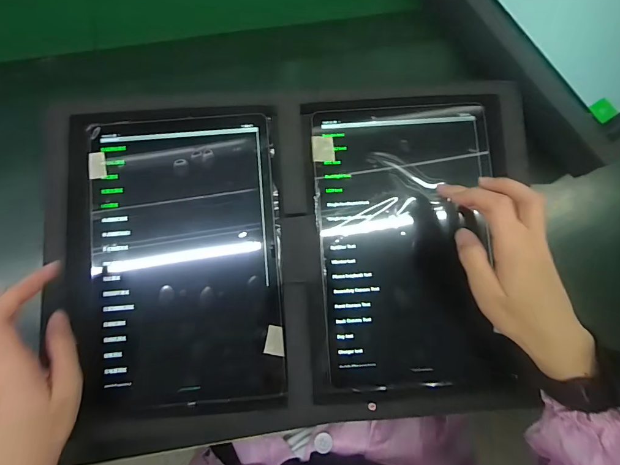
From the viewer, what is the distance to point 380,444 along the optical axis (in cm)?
41.1

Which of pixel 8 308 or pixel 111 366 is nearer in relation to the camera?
pixel 8 308

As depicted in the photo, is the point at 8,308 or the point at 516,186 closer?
the point at 8,308

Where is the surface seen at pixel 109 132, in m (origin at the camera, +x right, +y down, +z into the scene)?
(-0.188, -0.095, 0.335)

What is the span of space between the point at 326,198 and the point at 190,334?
17.4 cm

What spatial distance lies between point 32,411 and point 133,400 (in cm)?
8.8

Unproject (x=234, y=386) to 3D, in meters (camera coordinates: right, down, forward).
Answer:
(-0.067, 0.135, 0.333)

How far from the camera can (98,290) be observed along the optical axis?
32.6 cm

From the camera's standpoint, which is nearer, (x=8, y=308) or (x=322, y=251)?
(x=8, y=308)

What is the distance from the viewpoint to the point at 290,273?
0.345 metres

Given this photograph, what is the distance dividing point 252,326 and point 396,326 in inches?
5.13

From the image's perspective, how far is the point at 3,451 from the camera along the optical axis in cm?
24.7

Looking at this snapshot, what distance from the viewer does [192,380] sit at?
32.9 cm

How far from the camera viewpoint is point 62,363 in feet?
0.875

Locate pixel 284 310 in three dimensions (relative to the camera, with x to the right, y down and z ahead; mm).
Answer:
(-23, 68, 327)

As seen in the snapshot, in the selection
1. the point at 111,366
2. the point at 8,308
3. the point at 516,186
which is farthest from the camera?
the point at 111,366

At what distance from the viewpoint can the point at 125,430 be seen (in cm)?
32.8

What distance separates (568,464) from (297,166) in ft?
0.987

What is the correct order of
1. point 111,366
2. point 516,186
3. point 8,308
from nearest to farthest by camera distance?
point 8,308 < point 516,186 < point 111,366

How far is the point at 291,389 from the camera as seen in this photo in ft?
1.059

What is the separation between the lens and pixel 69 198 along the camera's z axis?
12.56 inches

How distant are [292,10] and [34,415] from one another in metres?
0.526

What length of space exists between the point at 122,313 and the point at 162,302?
37mm
